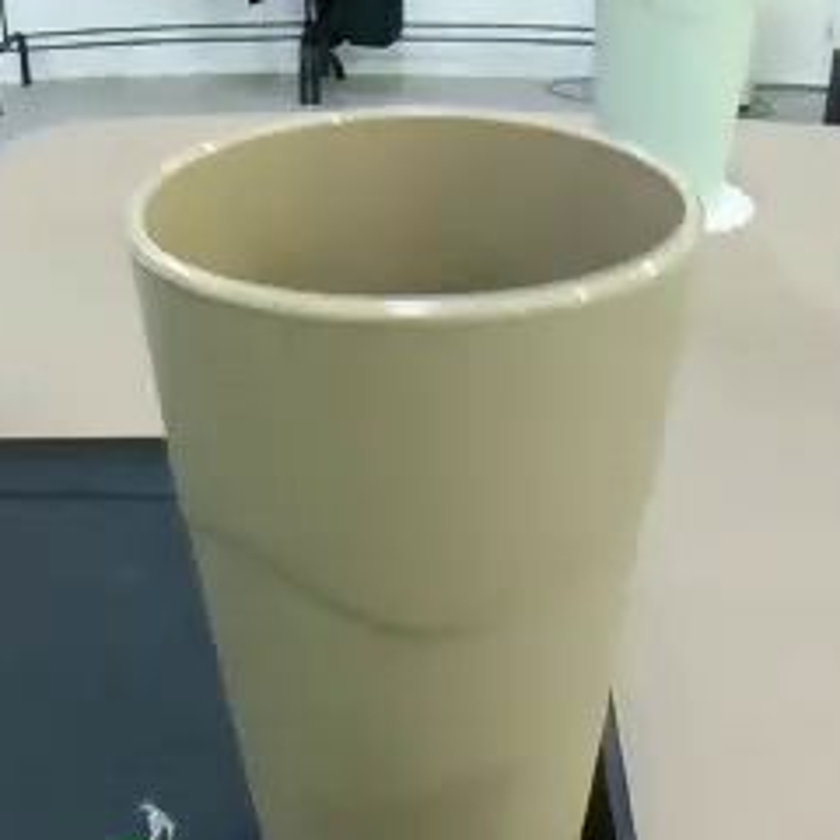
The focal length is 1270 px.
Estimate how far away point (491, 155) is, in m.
0.216
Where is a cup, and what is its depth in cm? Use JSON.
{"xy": [414, 316], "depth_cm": 15.1}
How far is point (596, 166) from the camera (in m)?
0.207
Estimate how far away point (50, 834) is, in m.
0.281
